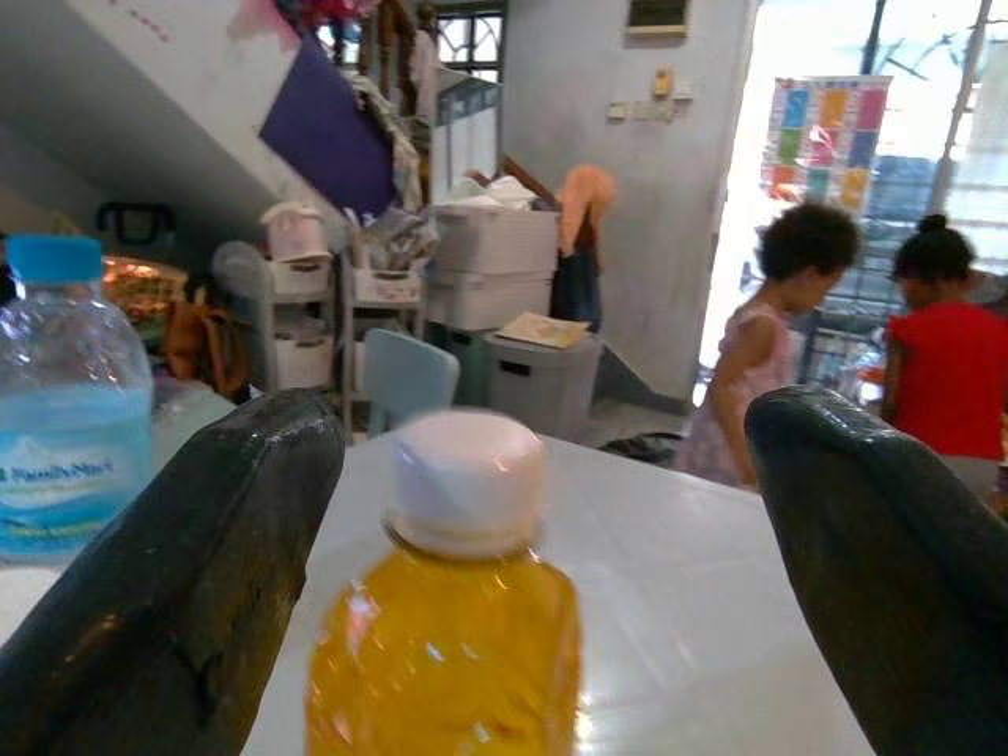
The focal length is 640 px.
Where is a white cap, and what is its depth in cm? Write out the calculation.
Position in the image: (468, 481)
Endpoints: (464, 410), (464, 558)
Apparent span = 558 - 410 = 148 px
Physical span ~ 2.6 cm
Distance = focal length * physical span / apparent span = 640 * 2.6 / 148 = 11.2 cm
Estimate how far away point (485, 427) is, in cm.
11.4
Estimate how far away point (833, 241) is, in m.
1.16
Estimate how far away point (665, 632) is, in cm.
38.7
